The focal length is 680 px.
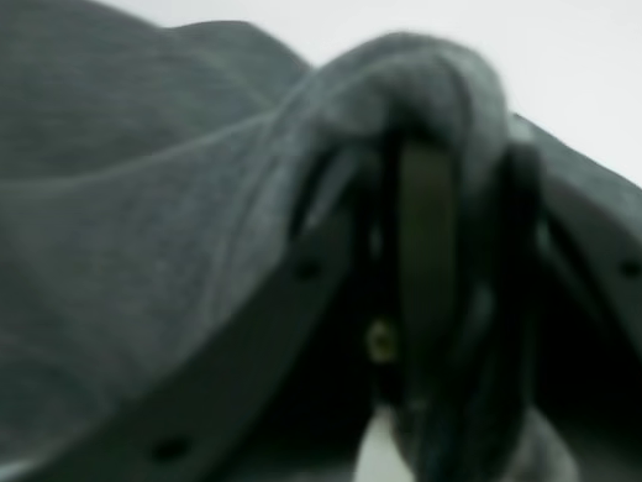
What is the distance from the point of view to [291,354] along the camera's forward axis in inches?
2.95

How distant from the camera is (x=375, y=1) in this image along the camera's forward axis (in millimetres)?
383

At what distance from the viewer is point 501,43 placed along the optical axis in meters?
0.373

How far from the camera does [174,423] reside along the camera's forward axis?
68 mm

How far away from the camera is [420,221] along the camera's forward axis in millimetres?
93

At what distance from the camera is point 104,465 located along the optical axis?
6.3 cm

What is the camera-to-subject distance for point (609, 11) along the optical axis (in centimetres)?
38.9

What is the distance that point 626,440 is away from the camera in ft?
0.234

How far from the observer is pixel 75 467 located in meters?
0.063
